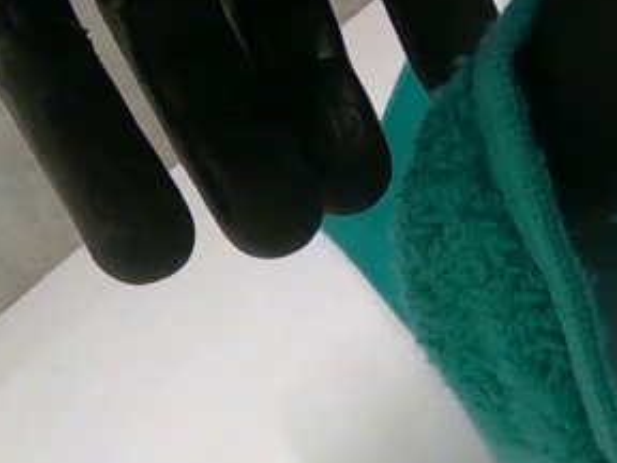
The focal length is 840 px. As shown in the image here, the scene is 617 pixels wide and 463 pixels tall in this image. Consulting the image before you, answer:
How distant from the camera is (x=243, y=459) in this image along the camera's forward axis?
1.094 ft

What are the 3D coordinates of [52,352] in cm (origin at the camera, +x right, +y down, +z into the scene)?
(-17.2, 8.2, 57.6)

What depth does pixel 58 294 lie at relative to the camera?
2.191 feet

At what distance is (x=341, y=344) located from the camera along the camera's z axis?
0.351 meters

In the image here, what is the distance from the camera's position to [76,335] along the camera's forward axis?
57.0cm

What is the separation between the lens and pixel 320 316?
0.379 m

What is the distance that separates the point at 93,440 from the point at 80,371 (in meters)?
0.088

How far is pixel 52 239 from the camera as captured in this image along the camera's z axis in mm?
732

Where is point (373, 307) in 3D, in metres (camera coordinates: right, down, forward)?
(0.028, 0.032, 0.356)

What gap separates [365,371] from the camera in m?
0.325

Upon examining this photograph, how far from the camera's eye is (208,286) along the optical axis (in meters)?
0.483

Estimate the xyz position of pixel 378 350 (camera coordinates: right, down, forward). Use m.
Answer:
(0.028, 0.047, 0.331)

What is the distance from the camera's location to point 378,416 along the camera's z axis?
0.301 m
